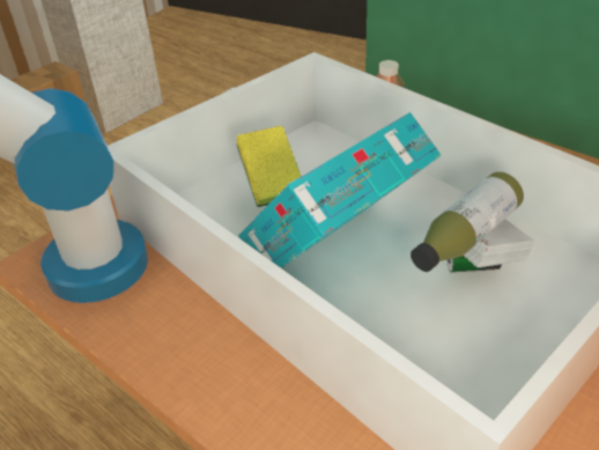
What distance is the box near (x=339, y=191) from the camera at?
66.8 cm
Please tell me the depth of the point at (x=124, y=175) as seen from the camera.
79.3 cm
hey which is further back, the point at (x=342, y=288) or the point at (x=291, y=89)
The point at (x=291, y=89)
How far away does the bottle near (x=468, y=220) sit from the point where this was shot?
68.7 cm
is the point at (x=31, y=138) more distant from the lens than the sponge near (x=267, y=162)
No
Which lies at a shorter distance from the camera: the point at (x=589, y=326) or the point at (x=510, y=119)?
The point at (x=589, y=326)
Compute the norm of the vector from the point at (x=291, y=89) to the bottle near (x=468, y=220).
43.2 cm
